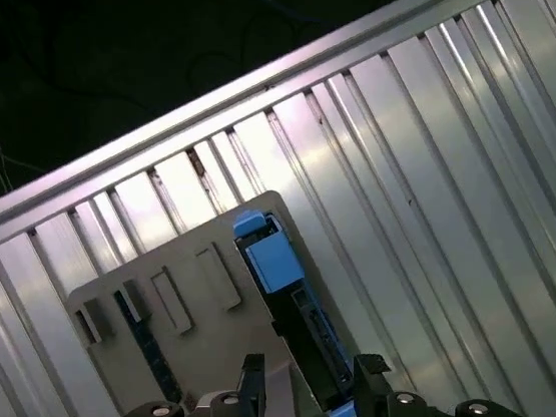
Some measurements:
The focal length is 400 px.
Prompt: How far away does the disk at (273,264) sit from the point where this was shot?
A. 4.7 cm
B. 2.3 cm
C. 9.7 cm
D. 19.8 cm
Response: D. 19.8 cm

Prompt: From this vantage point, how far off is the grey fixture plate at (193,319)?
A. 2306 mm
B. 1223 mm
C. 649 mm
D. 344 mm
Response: D. 344 mm

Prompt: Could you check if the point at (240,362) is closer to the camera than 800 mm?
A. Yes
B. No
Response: A. Yes

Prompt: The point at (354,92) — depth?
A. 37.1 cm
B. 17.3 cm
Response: A. 37.1 cm

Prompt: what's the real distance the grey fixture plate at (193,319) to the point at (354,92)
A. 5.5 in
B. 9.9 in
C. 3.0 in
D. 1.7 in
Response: B. 9.9 in

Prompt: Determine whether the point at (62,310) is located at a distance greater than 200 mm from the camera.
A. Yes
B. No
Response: A. Yes

